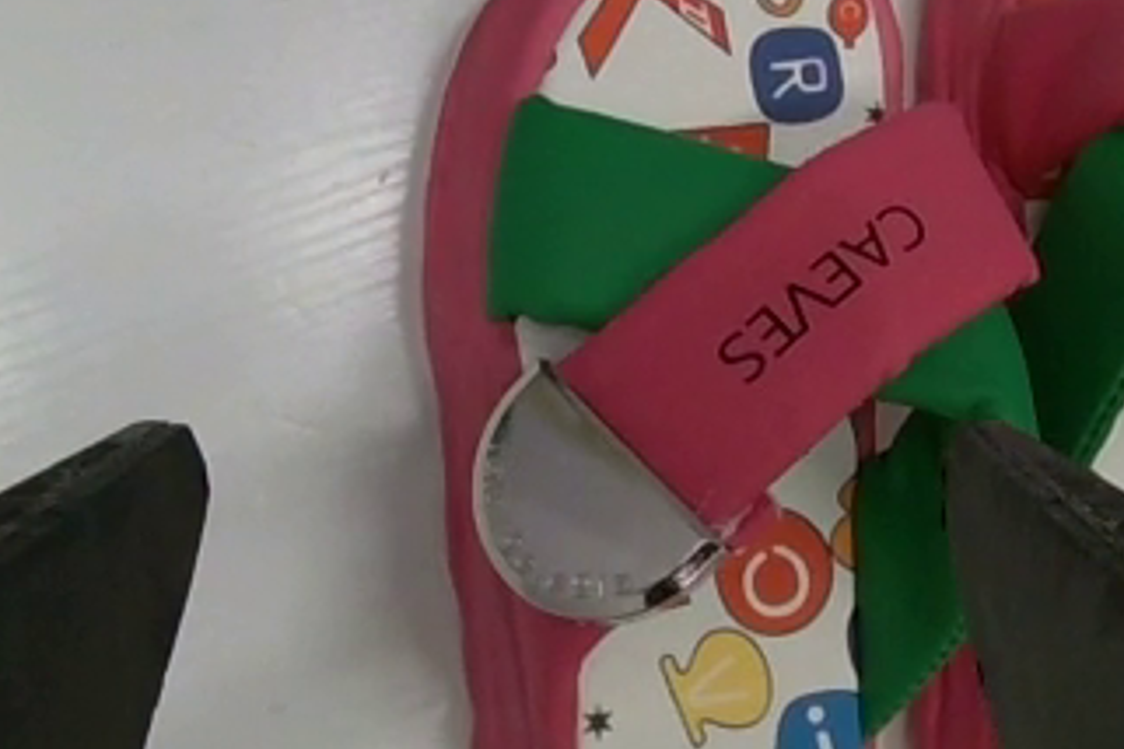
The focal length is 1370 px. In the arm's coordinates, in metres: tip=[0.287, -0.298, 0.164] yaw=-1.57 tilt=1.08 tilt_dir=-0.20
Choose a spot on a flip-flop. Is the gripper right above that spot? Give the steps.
Flip-flop: pixel (688, 173)
Where the gripper would land: (344, 481)
Error right in the picture ≈ 0.056 m
Error up in the picture ≈ 0.058 m
Picture right, in the arm's axes = (cos(yaw), sin(yaw)) = (cos(-1.57), sin(-1.57)) = (0.001, -1.000)
Picture up, in the arm's axes = (-sin(yaw), cos(yaw)) = (1.000, 0.001)
Move = error right × picture right + error up × picture up = 0.056 × (0.001, -1.000) + 0.058 × (1.000, 0.001) = (0.058, -0.056) m
Goal = tip + move = (0.287, -0.298) + (0.058, -0.056) = (0.345, -0.354) m
Length of the move = √(0.058² + (-0.056)²) = 0.081 m
Lined up (within 0.02 m)? 0.081 ≥ 0.02, so no
